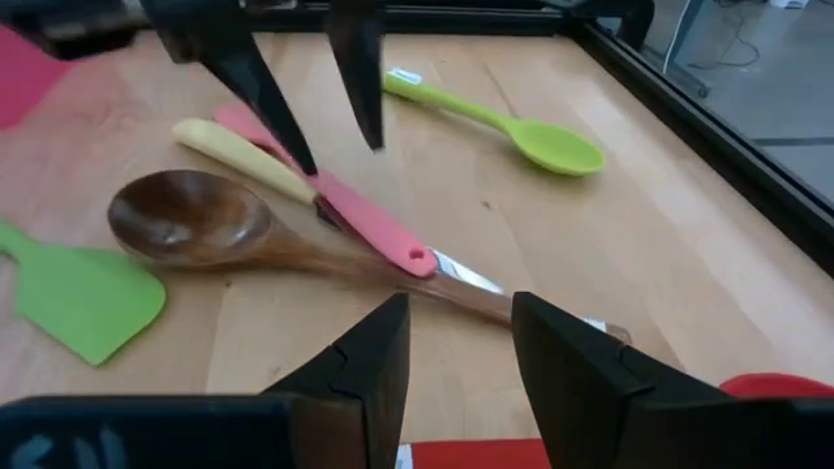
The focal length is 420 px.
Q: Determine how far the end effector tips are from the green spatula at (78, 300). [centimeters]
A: 16.0 centimeters
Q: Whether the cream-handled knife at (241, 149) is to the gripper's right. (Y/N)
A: N
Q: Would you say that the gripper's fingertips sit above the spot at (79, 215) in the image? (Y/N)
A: N
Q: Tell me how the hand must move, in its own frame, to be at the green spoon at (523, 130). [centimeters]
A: Right 5.7 centimeters, up 2.4 centimeters and forward 18.5 centimeters
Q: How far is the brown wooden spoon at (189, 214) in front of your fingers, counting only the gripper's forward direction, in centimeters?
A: 9.2 centimeters
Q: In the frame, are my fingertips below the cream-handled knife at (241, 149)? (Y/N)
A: Y
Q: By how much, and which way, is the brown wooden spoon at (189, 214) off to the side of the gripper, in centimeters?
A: Left 11.8 centimeters
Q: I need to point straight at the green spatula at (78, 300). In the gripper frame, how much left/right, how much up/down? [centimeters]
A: Left 14.8 centimeters and down 2.8 centimeters
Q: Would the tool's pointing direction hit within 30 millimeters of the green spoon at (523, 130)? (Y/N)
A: N
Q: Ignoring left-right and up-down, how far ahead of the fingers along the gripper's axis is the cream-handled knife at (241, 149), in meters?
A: 0.152 meters
